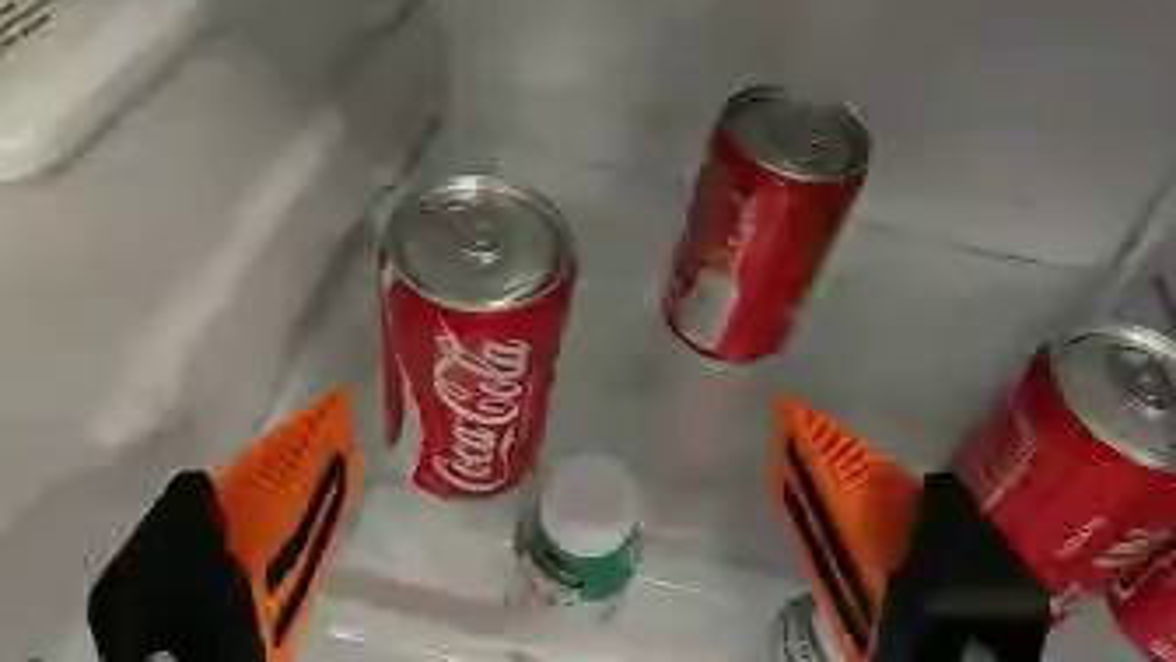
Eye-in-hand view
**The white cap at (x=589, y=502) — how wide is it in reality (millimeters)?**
approx. 39 millimeters

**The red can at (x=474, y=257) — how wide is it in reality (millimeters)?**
approx. 53 millimeters

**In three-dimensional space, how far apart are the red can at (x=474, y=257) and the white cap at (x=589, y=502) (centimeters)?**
approx. 14.3 centimeters

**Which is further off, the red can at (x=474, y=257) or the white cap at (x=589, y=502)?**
the white cap

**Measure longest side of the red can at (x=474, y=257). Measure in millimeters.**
approx. 109 millimeters

